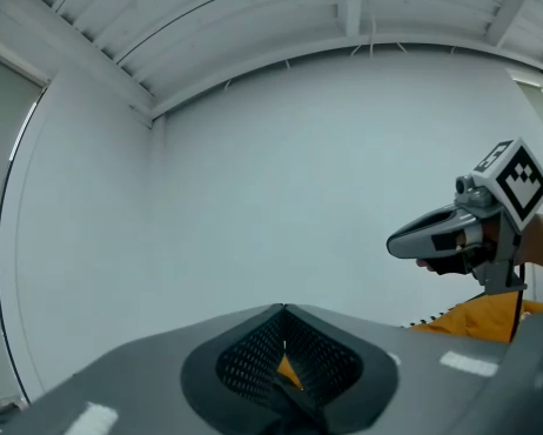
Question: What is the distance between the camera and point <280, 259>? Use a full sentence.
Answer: The depth of point <280, 259> is 106.1 cm.

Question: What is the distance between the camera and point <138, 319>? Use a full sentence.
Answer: The depth of point <138, 319> is 98.1 cm.

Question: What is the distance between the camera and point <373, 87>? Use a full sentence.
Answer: The depth of point <373, 87> is 109.4 cm.

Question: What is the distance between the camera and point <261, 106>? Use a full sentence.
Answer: The depth of point <261, 106> is 131.4 cm.

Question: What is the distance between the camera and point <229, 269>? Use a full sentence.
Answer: The depth of point <229, 269> is 113.7 cm.

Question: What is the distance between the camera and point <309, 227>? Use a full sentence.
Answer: The depth of point <309, 227> is 104.7 cm.

